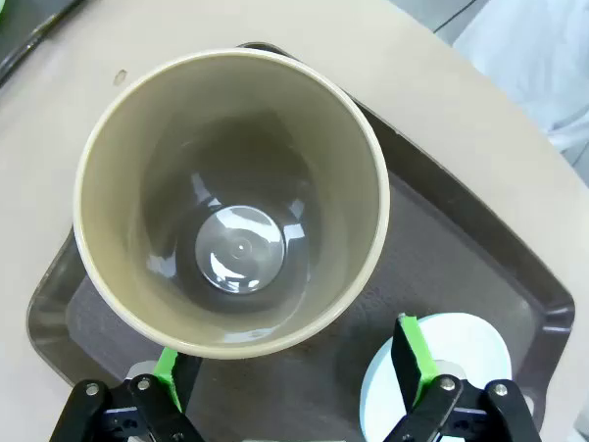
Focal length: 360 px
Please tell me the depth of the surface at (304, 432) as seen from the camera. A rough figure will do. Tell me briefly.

23 centimetres from the camera.

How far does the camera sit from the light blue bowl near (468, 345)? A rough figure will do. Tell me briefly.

I'd say 20 centimetres.

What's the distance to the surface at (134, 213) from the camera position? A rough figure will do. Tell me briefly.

I'd estimate 13 centimetres.

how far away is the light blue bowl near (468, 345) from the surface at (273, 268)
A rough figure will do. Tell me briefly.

That's roughly 14 centimetres.

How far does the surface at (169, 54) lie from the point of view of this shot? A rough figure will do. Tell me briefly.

The camera is 27 centimetres from the surface at (169, 54).

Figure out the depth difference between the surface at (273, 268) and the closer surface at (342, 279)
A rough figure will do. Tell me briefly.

by 12 centimetres

